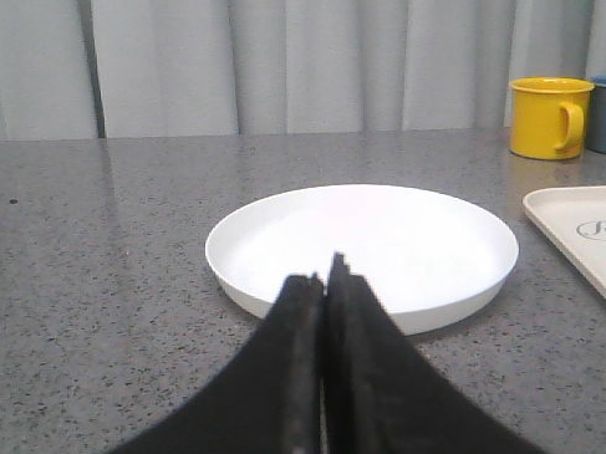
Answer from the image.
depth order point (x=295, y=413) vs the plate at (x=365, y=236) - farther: the plate at (x=365, y=236)
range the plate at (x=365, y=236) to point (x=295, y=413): 35.0 centimetres
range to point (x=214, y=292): 35.9 centimetres
